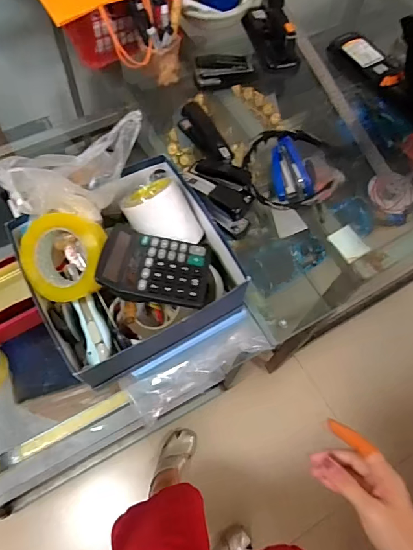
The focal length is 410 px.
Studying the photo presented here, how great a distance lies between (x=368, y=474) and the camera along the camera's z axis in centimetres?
44.1

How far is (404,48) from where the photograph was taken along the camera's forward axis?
84.1 centimetres

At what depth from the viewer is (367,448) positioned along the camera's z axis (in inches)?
17.46

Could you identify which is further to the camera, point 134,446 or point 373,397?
point 373,397

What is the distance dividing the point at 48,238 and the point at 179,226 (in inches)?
7.54

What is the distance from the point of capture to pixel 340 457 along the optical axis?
46.4cm

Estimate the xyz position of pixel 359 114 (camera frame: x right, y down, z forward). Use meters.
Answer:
(0.333, -0.349, 0.894)

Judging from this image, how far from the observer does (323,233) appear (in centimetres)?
74.8

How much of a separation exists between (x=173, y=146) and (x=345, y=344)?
1.235 metres

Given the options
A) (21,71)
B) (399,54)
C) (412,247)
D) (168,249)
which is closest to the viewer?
(168,249)

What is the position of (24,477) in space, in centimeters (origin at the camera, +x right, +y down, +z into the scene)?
(-56.8, 63.1, 125.3)

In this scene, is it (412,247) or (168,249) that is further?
(412,247)

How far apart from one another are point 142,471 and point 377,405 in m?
1.163

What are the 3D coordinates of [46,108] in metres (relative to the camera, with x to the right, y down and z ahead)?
(-0.642, -0.665, 1.636)

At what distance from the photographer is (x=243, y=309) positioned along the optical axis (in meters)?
0.679

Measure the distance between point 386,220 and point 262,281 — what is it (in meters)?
0.716

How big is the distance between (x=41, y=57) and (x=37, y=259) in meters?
1.276

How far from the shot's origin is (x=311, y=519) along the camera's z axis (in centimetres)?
120.2

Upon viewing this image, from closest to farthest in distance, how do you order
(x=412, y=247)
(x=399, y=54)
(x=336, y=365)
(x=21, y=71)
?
(x=399, y=54) < (x=21, y=71) < (x=412, y=247) < (x=336, y=365)

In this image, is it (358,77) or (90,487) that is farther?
(90,487)

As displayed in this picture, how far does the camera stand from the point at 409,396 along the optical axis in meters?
1.791

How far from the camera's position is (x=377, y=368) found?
1.904m

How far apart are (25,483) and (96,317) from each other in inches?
38.45
